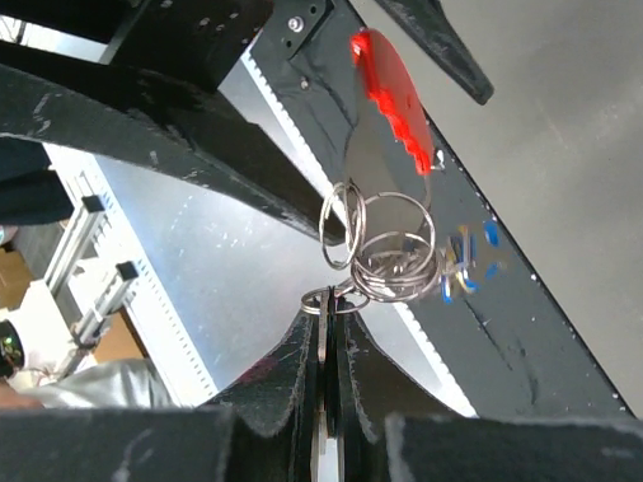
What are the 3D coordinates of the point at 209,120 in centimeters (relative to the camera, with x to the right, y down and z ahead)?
(-3.6, -3.9, 16.3)

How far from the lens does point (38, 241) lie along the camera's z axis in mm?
3061

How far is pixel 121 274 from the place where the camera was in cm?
74.2

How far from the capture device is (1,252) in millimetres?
3308

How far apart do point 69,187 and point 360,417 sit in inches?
35.06

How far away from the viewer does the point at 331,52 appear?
44.3 centimetres

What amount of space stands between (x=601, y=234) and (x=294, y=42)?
30.8 cm

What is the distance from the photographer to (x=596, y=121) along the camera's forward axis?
0.32 meters

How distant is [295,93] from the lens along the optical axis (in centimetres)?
47.7

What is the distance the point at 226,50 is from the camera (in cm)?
17.5

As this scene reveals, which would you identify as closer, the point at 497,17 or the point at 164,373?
the point at 497,17

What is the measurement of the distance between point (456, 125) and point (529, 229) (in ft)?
0.32

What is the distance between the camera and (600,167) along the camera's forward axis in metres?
0.33

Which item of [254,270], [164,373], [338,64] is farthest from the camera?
[164,373]

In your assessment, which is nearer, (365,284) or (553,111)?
(365,284)

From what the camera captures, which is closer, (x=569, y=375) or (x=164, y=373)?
(x=569, y=375)

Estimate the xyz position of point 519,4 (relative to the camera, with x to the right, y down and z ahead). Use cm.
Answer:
(13.6, -16.3, 33.5)

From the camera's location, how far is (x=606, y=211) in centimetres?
32.9

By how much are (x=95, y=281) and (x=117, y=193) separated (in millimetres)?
179

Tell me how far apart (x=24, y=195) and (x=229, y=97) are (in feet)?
5.62

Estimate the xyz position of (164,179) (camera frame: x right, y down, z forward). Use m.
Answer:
(-0.203, -0.079, 0.654)

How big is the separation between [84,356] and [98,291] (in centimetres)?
21.4

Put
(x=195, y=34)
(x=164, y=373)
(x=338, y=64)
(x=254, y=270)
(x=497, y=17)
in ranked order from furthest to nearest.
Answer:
1. (x=164, y=373)
2. (x=254, y=270)
3. (x=338, y=64)
4. (x=497, y=17)
5. (x=195, y=34)
